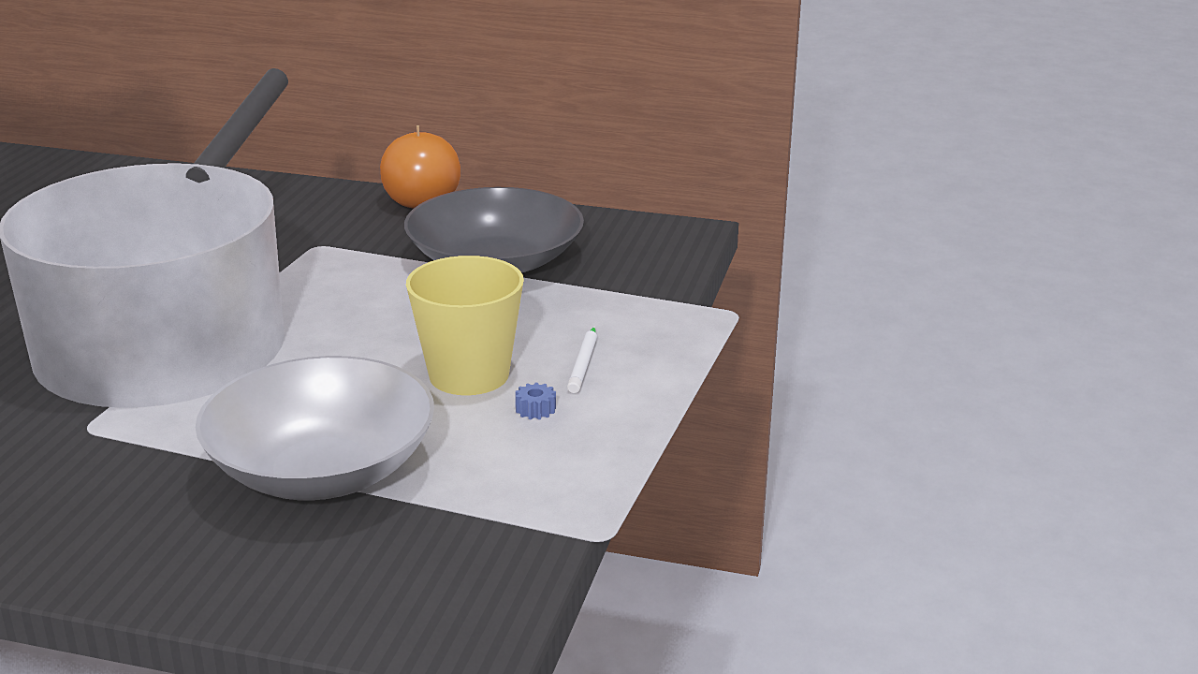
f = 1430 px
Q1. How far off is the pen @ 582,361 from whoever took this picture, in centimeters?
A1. Roughly 109.6 centimetres from the viewpoint.

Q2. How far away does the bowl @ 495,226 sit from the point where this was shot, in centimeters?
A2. Close to 132.3 centimetres.

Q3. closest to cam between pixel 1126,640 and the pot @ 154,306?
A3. The pot @ 154,306 is closer to the camera.

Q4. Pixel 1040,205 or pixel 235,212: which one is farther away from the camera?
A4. It would be pixel 1040,205.

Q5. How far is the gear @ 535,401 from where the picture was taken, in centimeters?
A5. About 103.4 centimetres.

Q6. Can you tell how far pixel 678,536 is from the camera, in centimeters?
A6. That's 188.4 centimetres.

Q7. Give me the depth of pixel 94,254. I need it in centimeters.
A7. Its depth is about 117.3 centimetres.

